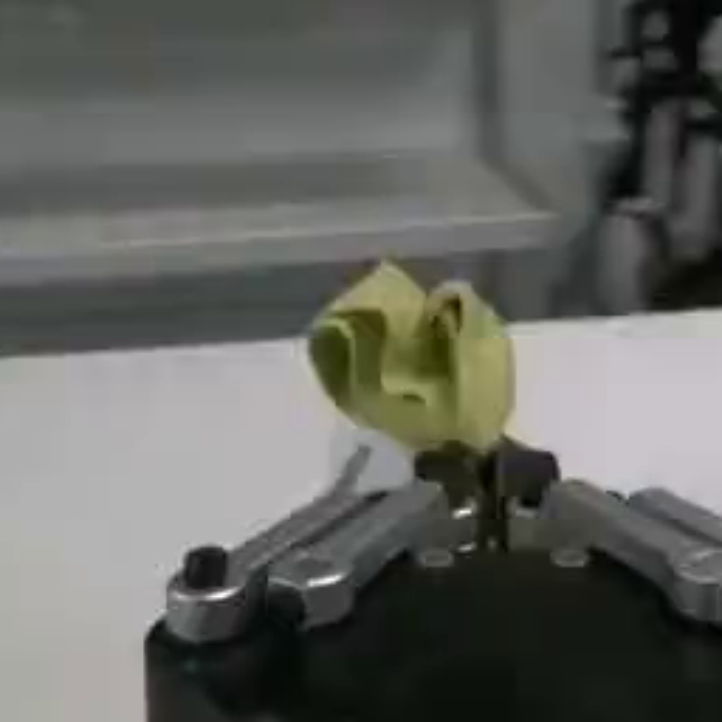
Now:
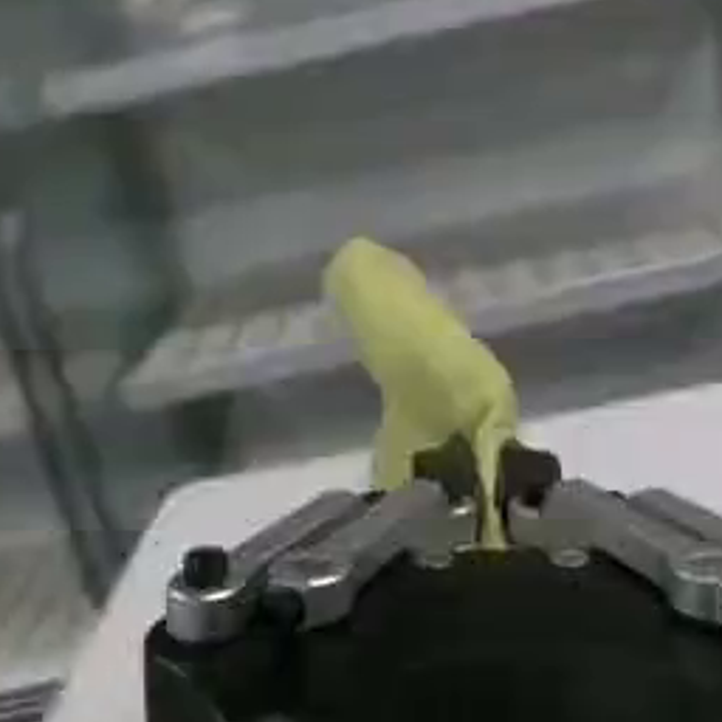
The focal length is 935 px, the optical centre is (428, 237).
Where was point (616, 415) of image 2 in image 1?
[249, 355]
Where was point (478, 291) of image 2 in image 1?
[195, 226]
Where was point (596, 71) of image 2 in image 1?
[353, 31]
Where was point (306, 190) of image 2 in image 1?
[27, 99]
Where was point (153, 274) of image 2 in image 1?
out of view
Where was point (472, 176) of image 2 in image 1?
[211, 114]
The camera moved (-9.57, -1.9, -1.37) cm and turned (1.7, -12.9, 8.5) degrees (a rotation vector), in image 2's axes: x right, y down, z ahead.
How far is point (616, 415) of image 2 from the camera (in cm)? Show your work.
In image 1: (249, 355)
Lens distortion: small
Corrected for the turn = (249, 355) rotated by (-1.7, 12.9, -8.5) degrees = (482, 391)
Shift in x = 482 - 616 = -134 px
Pixels from centre = 482 - 428 = 54 px
Depth = (focal length * move right - pixels from centre * move ahead) / shift = (935 * (-9.57) - 54 * (-1.37)) / (-134) = (-8947.95 - (-73.98)) / (-134) = -8873.97 / (-134) = 66.2 cm
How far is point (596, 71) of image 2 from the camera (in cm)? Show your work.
In image 1: (353, 31)
Lens distortion: small
Corrected for the turn = (353, 31) rotated by (-1.7, 12.9, -8.5) degrees = (536, 57)
Shift in x = 536 - 596 = -60 px
Pixels from centre = 536 - 428 = 108 px
Depth = (focal length * move right - pixels from centre * move ahead) / shift = (935 * (-9.57) - 108 * (-1.37)) / (-60) = (-8947.95 - (-147.96)) / (-60) = -8799.99 / (-60) = 146.7 cm
